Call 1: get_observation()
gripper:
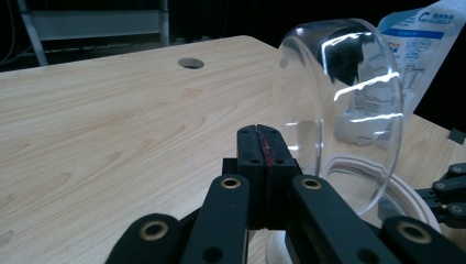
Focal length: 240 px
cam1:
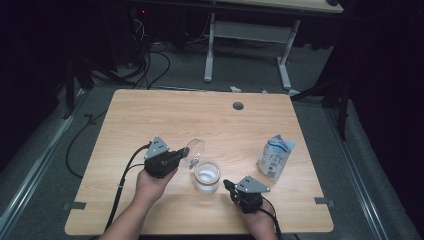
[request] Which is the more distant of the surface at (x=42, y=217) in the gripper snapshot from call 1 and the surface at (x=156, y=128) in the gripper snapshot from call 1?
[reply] the surface at (x=156, y=128) in the gripper snapshot from call 1
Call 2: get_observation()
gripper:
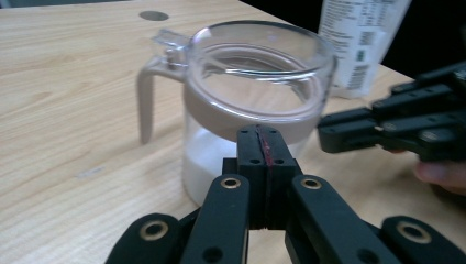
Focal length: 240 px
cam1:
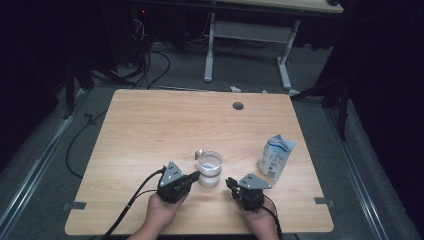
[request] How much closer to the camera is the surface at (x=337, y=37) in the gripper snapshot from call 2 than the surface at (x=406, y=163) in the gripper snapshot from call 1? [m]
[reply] 0.062 m
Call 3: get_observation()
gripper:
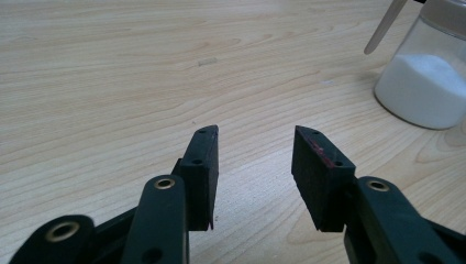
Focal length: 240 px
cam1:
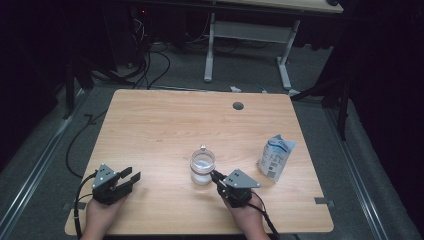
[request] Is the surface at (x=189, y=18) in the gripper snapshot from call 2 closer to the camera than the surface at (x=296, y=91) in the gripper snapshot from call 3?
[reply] no
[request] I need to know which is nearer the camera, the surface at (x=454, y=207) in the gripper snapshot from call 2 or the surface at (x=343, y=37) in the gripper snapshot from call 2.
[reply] the surface at (x=454, y=207) in the gripper snapshot from call 2
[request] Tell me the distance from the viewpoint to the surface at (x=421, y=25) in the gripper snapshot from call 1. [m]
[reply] around 0.245 m
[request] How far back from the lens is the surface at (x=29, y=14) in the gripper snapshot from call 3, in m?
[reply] around 0.277 m
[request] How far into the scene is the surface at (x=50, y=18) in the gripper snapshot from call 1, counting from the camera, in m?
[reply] around 1.230 m
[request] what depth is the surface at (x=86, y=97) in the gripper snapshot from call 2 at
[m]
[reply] around 0.234 m
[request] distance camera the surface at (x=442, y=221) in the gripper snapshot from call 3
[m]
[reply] around 0.148 m
